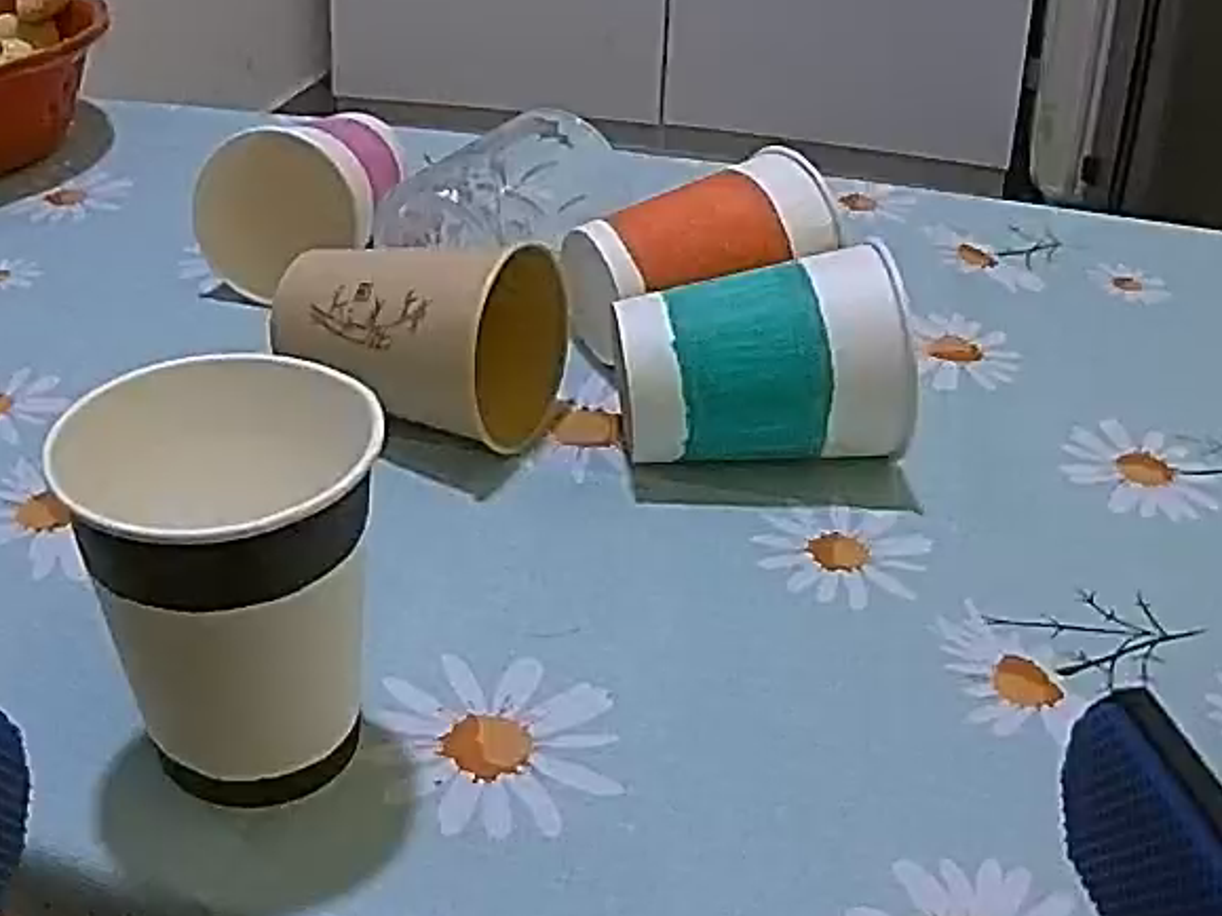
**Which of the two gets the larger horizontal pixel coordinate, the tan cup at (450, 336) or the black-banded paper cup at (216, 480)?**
The tan cup.

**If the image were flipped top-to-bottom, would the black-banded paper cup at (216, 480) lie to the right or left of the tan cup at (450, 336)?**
Left.

